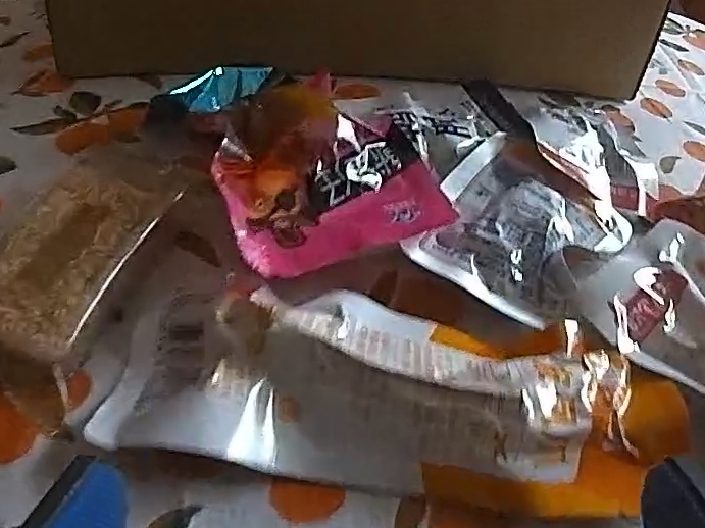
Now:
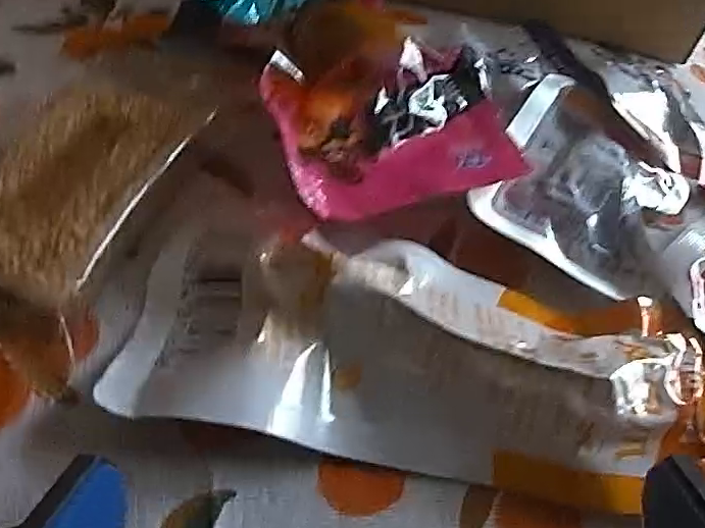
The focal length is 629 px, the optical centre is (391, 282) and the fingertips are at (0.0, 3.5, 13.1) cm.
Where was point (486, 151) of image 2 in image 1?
[418, 205]
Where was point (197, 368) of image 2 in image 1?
[167, 407]
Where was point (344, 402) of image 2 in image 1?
[285, 429]
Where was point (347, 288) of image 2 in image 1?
[283, 335]
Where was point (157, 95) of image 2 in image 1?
[134, 181]
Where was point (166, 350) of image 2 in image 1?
[144, 394]
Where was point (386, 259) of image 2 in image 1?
[324, 307]
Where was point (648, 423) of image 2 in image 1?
[562, 433]
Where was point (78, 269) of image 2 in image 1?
[69, 331]
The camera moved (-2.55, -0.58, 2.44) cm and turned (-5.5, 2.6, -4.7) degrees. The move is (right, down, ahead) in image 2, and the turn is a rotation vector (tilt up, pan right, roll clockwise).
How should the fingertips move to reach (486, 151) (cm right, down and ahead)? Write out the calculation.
In image 1: (418, 205)
Lens distortion: small
Without the rotation = (418, 205) rotated by (5.5, -2.6, 4.7) degrees = (398, 144)
Shift in x = 398 - 486 = -88 px
Pixels from centre = 398 - 391 = 7 px
Depth = (focal length · move right - pixels from centre · move ahead) / shift = (629 · (-2.55) - 7 · 2.44) / (-88) = (-1603.95 - 17.08) / (-88) = -1621.03 / (-88) = 18.4 cm
Right of the camera = (x - centre x) · depth / focal length = (486 - 391) · 18.4 / 629 = 2.8 cm
Down from the camera = (y - centre y) · depth / focal length = (151 - 282) · 18.4 / 629 = -3.8 cm
From the fingertips = (right, down, depth) - fingertips = (2.8, -3.8, 18.4) - (0.0, 3.5, 13.1) = (2.8, -7.3, 5.3) cm
Would closing now pinch that exact spot? no
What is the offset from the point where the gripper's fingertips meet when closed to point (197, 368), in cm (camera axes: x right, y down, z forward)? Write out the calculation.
In image 1: (167, 407)
Lens distortion: too large to triangulate
Depth ≈ 12.5 cm
Right of the camera ≈ -4.0 cm
Down from the camera ≈ 1.8 cm
From the fingertips = (right, down, depth) - fingertips = (-4.0, 1.8, 12.5) - (0.0, 3.5, 13.1) = (-4.0, -1.7, -0.6) cm
Would closing now pinch that exact spot? maybe
